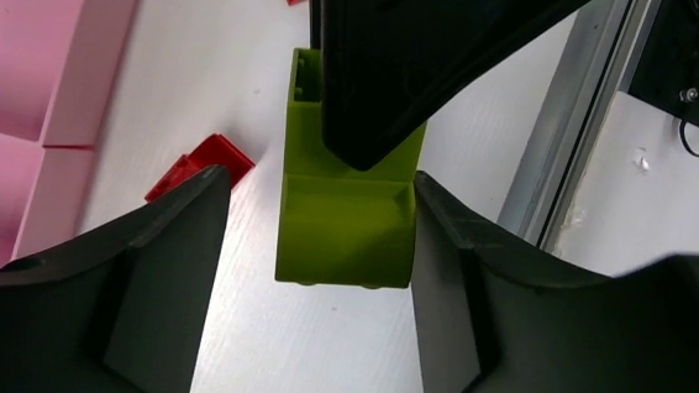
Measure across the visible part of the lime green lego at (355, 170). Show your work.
Physical size: about 3.1 cm
Edge pixels: (284, 164), (414, 175)
Size in the image = sqrt((414 - 284)^2 + (175 - 164)^2) = 130 px
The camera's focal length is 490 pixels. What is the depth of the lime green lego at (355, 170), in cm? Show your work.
Distance = focal length * physical size / size in the image = 490 * 3.1 / 130 = 11.7 cm
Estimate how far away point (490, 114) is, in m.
0.351
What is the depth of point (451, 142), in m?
0.348
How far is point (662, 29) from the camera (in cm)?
35.5
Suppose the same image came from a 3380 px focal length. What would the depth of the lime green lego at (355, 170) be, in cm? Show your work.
Distance = focal length * physical size / size in the image = 3380 * 3.1 / 130 = 80.6 cm
